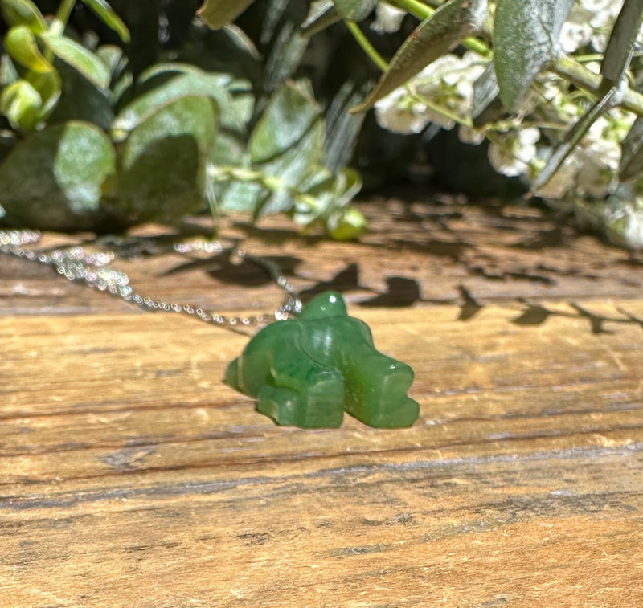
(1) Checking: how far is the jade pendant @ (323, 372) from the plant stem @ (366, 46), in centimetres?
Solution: 5.4
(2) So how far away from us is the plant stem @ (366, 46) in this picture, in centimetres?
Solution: 18.2
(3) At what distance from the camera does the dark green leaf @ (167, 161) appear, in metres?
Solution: 0.208
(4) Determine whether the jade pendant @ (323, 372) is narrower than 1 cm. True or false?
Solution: false
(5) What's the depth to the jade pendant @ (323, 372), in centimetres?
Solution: 14.9
